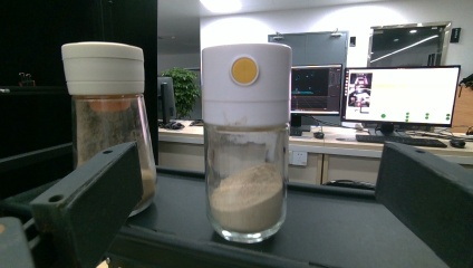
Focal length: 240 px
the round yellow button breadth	15 mm
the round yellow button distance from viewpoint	150 mm
